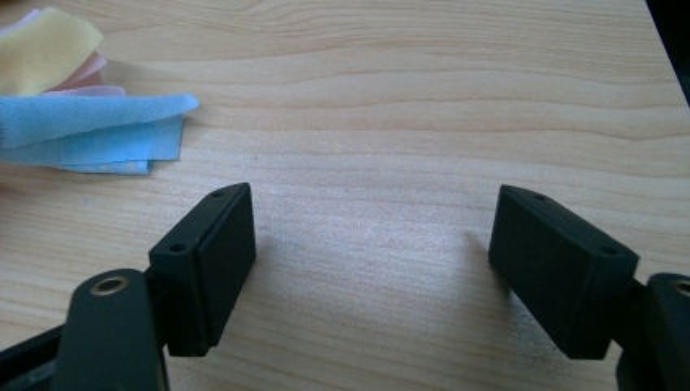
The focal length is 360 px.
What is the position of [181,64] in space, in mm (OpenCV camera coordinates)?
(-65, -52, 140)

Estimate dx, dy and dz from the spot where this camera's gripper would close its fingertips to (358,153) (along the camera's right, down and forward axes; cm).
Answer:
(-0.4, -2.0, 0.7)

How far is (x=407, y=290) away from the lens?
0.322ft

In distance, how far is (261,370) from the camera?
0.089 meters

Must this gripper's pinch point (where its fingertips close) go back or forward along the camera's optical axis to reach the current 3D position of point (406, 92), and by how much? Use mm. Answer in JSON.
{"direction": "forward", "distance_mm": 21}

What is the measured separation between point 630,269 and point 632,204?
0.216 feet

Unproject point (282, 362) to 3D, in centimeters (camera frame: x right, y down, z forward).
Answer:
(-1.6, 4.2, 9.0)

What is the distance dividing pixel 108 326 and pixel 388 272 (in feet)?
0.226

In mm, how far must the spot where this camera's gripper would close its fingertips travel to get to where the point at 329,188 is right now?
16

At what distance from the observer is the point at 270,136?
0.123m

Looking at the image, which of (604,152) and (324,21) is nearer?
(604,152)

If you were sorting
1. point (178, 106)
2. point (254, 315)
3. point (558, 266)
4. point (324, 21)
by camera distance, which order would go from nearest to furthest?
point (558, 266) < point (254, 315) < point (178, 106) < point (324, 21)

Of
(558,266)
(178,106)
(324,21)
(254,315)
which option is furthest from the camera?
(324,21)

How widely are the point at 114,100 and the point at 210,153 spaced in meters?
0.032

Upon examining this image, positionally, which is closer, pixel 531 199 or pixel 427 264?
pixel 531 199

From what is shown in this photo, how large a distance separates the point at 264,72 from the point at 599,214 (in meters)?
0.126

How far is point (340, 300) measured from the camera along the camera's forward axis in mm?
97

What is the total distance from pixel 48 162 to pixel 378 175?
0.338ft

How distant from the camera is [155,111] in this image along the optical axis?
4.54 inches

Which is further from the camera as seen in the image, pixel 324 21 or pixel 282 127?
pixel 324 21

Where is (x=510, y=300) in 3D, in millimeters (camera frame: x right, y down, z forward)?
(46, 29, 97)

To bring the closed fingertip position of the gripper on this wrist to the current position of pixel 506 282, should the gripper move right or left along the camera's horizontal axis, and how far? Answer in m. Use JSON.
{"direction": "right", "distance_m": 0.033}

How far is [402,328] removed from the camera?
9.3 cm

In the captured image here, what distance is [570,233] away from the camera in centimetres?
6.7

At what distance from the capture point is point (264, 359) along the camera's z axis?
0.295ft

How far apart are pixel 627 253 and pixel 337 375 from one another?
2.65 inches

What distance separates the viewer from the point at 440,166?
4.61 inches
